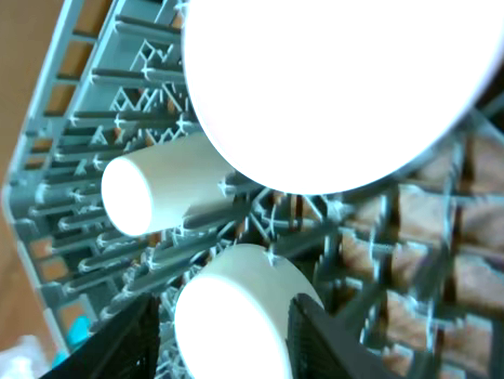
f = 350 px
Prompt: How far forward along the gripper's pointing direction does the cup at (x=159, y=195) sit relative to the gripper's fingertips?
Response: 14.0 cm.

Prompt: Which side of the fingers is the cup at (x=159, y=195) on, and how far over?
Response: Left 4.3 cm.

